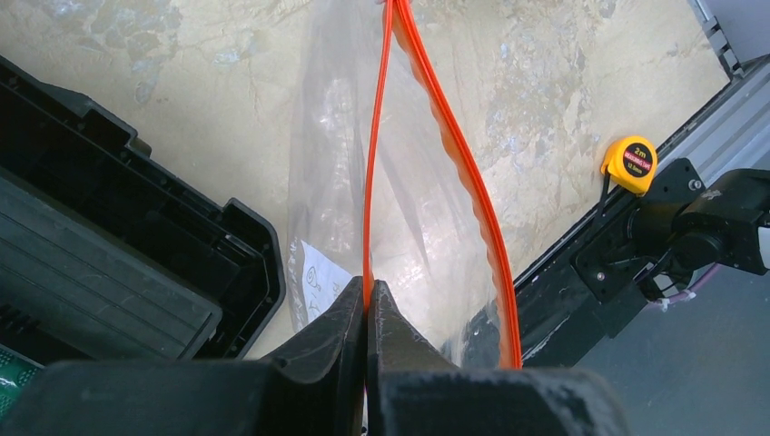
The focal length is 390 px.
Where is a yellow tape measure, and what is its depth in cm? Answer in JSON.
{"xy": [629, 163], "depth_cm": 44.0}
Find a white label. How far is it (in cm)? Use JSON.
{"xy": [324, 277], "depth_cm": 38.2}
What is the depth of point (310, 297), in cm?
38.0
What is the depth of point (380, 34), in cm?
39.1
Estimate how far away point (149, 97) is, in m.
0.345
